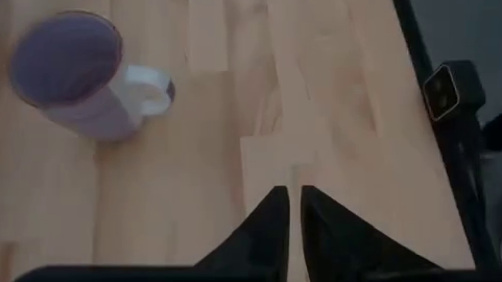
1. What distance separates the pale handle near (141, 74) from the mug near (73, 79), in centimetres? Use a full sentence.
A straight line from the pale handle near (141, 74) to the mug near (73, 79) would be 8.1 centimetres long.
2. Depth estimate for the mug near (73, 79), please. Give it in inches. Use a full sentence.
The camera is separated from the mug near (73, 79) by 11.8 inches.
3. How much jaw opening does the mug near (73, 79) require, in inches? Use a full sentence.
The width of the mug near (73, 79) is 3.1 inches.
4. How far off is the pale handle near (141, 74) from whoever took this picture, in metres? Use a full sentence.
The pale handle near (141, 74) lies at roughly 0.266 metres from the camera.
